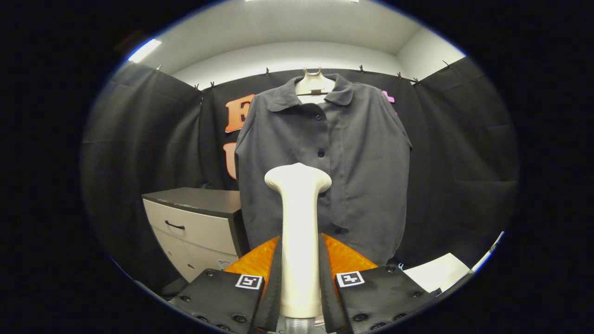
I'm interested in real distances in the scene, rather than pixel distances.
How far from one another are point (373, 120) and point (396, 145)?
95 mm

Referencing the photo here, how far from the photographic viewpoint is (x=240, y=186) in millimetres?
343

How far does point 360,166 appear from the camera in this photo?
0.334m

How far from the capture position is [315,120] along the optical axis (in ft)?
1.129

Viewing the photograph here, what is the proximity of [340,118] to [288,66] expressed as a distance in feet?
4.370

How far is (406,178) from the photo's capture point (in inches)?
11.12

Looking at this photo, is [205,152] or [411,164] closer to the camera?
[411,164]

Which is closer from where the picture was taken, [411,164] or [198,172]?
[411,164]

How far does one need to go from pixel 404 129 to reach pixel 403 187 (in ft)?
0.527

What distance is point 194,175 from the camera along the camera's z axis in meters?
1.026

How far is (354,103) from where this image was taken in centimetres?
34.5

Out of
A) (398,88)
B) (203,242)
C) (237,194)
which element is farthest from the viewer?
(398,88)

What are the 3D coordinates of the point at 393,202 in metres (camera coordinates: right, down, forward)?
(0.212, 0.079, 0.297)

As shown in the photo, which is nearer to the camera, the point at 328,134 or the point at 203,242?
the point at 328,134

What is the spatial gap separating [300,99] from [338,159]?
21.4 cm

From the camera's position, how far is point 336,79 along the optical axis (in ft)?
1.153

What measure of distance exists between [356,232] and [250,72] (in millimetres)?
1712

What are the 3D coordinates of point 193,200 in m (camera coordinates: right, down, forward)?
(-0.385, 0.112, 0.438)

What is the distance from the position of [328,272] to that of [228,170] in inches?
49.15

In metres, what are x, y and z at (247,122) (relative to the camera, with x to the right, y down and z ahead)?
(-0.144, -0.157, 0.372)

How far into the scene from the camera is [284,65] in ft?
3.732

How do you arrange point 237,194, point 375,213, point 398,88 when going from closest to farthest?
point 375,213, point 237,194, point 398,88

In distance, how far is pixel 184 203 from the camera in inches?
15.21
